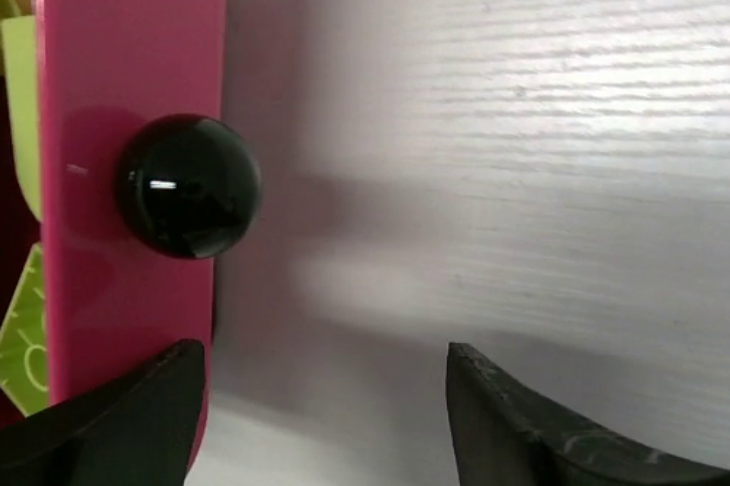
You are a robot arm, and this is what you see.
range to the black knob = 13 centimeters
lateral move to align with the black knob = left: 3 centimeters
